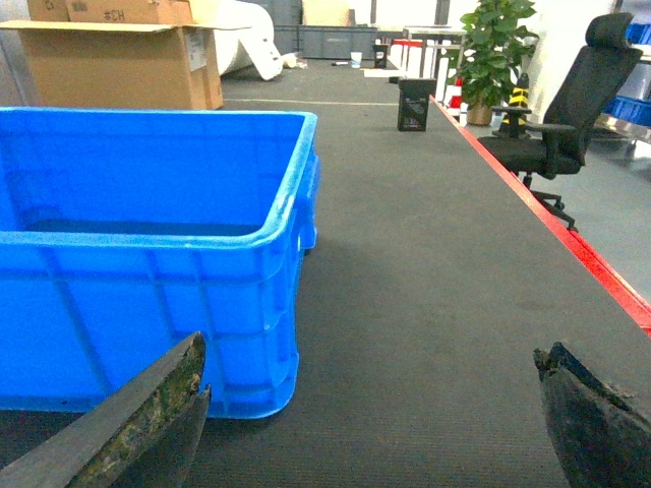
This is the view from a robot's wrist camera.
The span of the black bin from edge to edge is 7.9 cm.
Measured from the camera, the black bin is 108.3 cm away.
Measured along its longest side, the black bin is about 13.3 cm.
